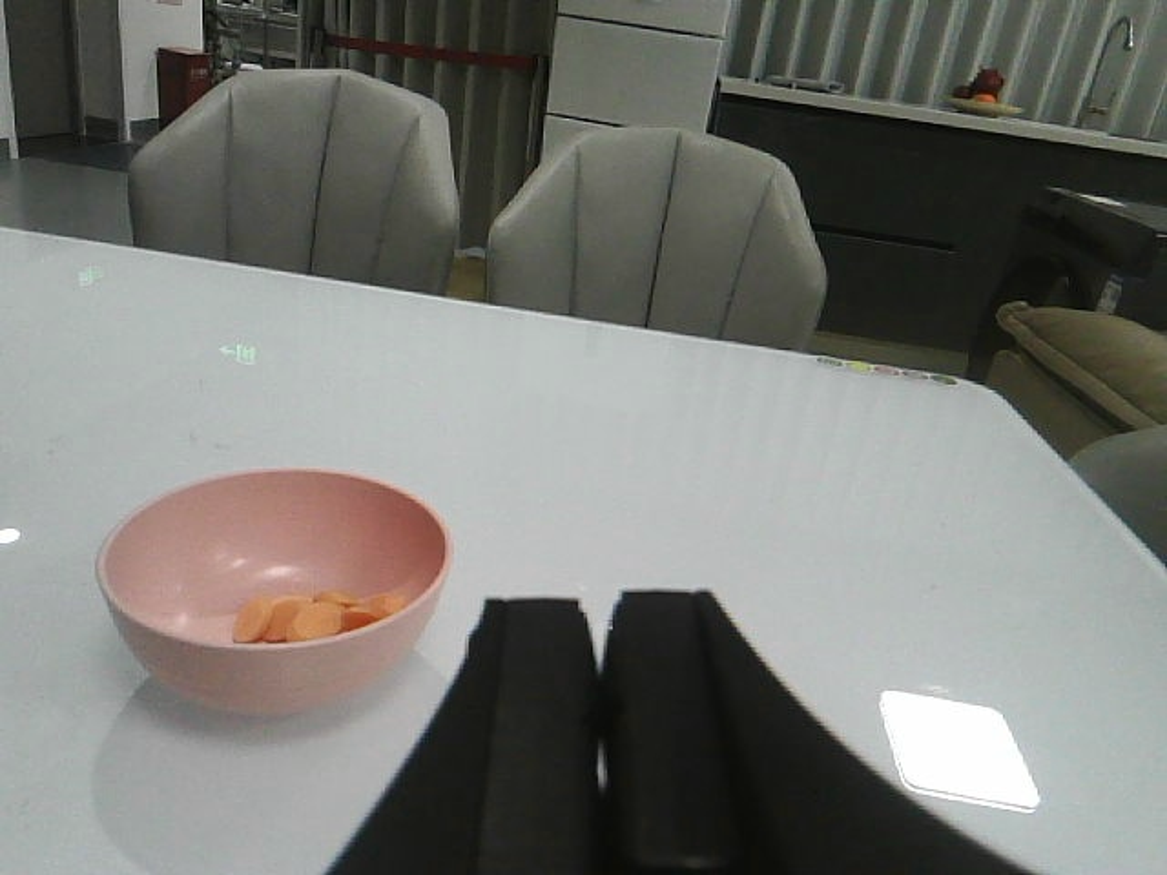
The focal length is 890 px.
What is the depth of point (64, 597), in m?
0.41
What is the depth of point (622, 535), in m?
0.53
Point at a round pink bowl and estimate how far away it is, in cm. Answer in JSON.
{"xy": [221, 542], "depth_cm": 39.9}
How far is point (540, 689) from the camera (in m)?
0.10
